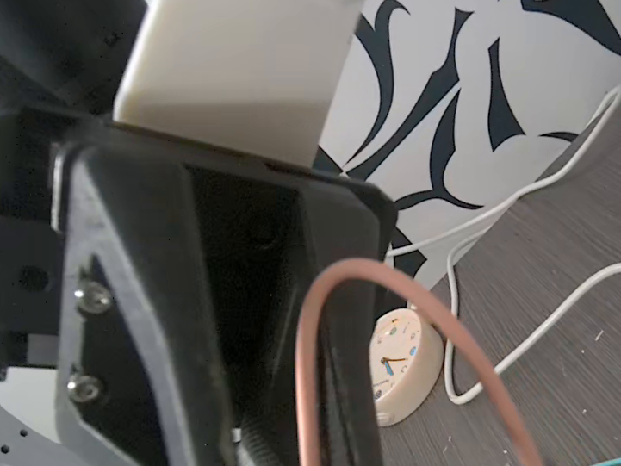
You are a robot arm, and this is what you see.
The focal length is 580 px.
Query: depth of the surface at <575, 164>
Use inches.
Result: 24.7 in
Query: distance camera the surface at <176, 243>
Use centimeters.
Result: 11.6 cm
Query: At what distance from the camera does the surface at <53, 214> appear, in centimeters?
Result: 13.5 cm
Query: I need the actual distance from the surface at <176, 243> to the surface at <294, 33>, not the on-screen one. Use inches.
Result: 1.9 in
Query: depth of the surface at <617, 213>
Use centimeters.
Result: 53.0 cm
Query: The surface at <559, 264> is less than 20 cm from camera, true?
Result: No
